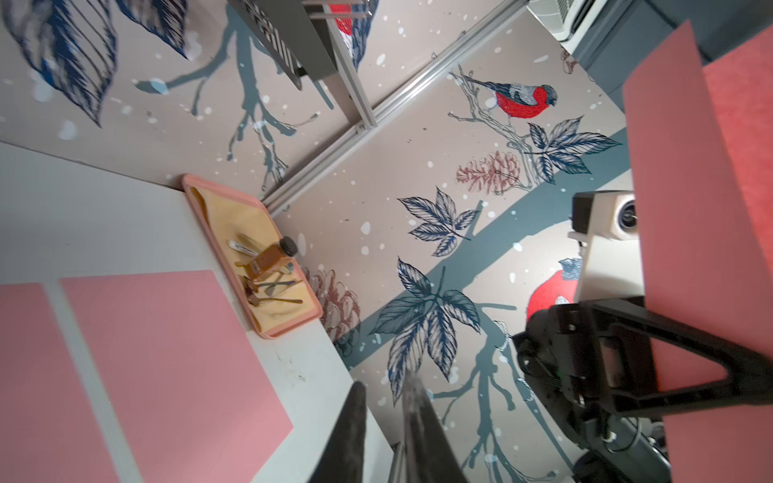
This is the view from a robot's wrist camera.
1. Identify whether the paper at pixel (199, 411) is left or right of the gripper in the image.
left
2. Looking at the wrist feed, should the fingers be moved up or down to point at the paper at pixel (199, 411)?
down
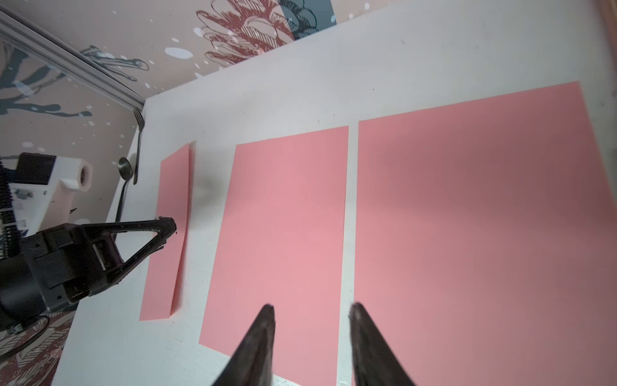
3. Identify whether the paper at pixel (279, 250) is left or right of the gripper in the image.
left
